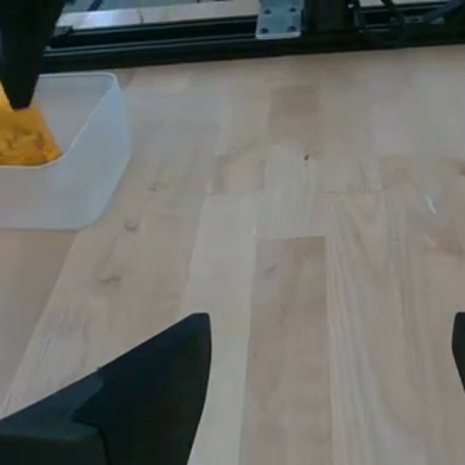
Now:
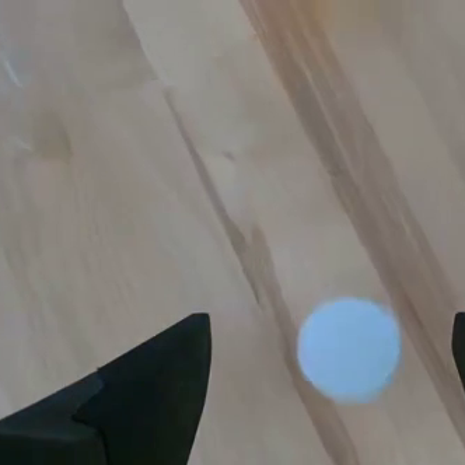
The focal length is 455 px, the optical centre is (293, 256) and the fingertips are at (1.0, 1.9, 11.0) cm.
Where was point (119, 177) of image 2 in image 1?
out of view
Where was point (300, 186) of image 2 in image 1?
out of view
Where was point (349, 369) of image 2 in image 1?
out of view
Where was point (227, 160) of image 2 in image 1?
out of view
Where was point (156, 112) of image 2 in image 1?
out of view
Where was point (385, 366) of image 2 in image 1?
out of view
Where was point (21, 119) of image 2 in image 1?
[431, 229]
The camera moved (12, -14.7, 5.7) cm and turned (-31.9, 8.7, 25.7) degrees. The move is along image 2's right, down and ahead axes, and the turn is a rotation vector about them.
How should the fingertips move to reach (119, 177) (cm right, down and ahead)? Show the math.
Same point in image 1: out of view, so can't triangulate
Estimated depth ≈ 19.2 cm
Right of the camera = (x - centre x) * depth / focal length = (119 - 293) * 19.2 / 455 = -7.3 cm
Down from the camera = (y - centre y) * depth / focal length = (177 - 256) * 19.2 / 455 = -3.3 cm
From the fingertips = (right, down, depth) - fingertips = (-7.3, -3.3, 19.2) - (1.0, 1.9, 11.0) = (-8.3, -5.2, 8.2) cm
If I closed now, would that point be between the fingertips? no
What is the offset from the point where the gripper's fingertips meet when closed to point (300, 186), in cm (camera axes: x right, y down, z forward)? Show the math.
Same point in image 1: out of view, so can't triangulate
Estimated depth ≈ 18.2 cm
Right of the camera = (x - centre x) * depth / focal length = (300 - 293) * 18.2 / 455 = 0.3 cm
Down from the camera = (y - centre y) * depth / focal length = (186 - 256) * 18.2 / 455 = -2.8 cm
From the fingertips = (right, down, depth) - fingertips = (0.3, -2.8, 18.2) - (1.0, 1.9, 11.0) = (-0.7, -4.7, 7.2) cm
If I closed now, would that point be between the fingertips? no
